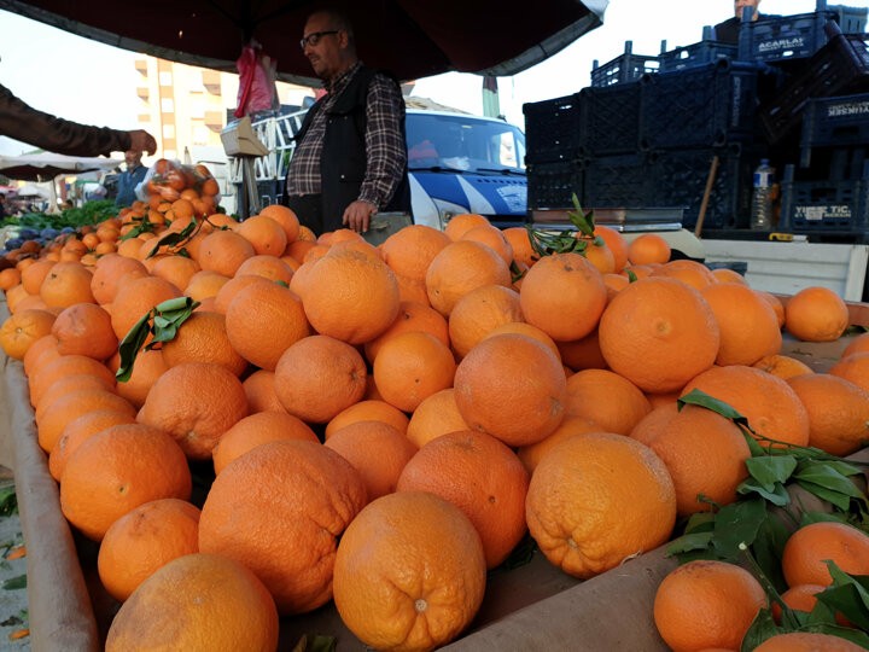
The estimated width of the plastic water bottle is 0.08 metres.
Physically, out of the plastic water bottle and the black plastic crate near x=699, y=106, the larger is the black plastic crate.
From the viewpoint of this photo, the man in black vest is 2.97 metres away.
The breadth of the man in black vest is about 0.42 metres.
